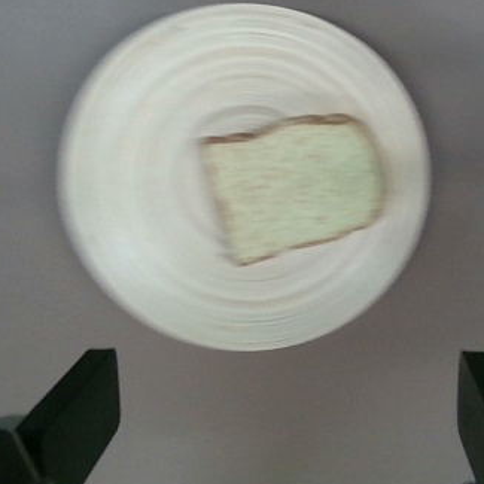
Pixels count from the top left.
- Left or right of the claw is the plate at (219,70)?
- left
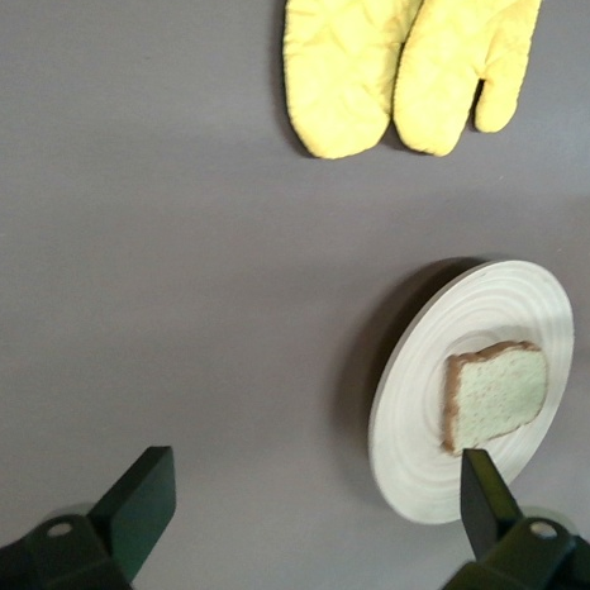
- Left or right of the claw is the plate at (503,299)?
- right
